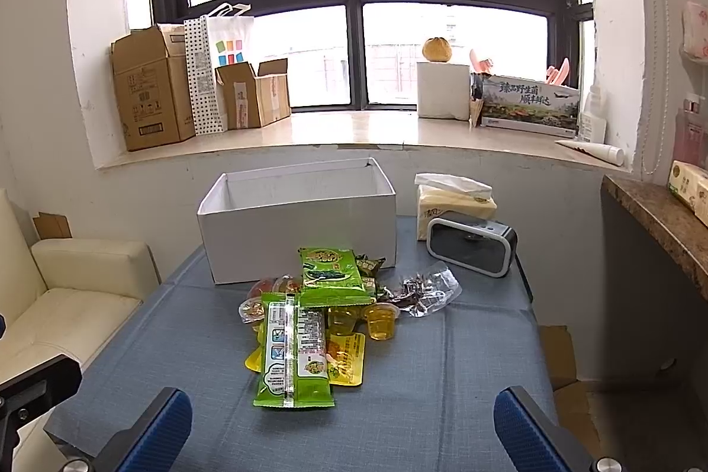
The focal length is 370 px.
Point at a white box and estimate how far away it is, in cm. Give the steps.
Location: (256, 217)
Edge pixels: (201, 230), (395, 209)
Span in pixels = √((395 - 201)² + (230 - 209)²) = 195 px
True span ≈ 28.2 cm
Depth = focal length × true span / span in pixels = 370 × 28.2 / 195 = 53.5 cm
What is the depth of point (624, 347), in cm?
86.2
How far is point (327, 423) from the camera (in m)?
0.338
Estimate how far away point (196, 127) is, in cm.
103.0
